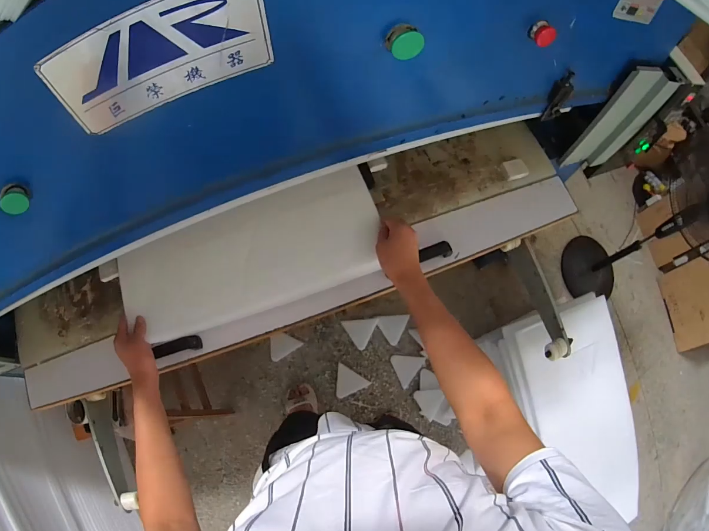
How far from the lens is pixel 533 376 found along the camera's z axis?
117.9cm

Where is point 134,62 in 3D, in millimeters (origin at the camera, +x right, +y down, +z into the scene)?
(-180, -176, 228)

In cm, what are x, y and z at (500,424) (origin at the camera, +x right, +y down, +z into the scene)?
(18.8, 19.6, 39.6)

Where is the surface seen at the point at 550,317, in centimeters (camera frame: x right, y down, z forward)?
(45.0, 11.3, 73.3)

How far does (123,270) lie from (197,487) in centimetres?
128.2

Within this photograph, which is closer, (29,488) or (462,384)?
(462,384)

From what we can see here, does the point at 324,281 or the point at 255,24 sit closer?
the point at 255,24

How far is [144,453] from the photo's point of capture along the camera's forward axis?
0.42 meters

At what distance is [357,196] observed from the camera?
0.66 metres

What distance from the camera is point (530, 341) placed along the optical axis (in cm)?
120.1

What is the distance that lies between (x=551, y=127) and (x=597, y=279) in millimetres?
1192

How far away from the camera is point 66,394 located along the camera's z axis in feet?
1.88

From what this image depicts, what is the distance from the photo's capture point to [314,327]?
1557 mm

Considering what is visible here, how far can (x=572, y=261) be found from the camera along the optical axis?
5.379ft

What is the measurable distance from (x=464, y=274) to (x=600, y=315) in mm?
644

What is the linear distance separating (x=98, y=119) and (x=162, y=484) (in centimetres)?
47.9

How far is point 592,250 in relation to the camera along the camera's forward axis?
5.400 feet

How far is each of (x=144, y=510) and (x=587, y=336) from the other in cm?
147.5

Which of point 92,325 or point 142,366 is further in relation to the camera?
point 92,325

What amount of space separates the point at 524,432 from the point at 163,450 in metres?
0.50

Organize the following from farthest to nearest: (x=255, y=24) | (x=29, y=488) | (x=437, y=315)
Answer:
(x=29, y=488), (x=437, y=315), (x=255, y=24)

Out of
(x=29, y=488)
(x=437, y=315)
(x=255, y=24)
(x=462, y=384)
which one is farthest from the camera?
(x=29, y=488)

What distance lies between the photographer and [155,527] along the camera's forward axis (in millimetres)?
333
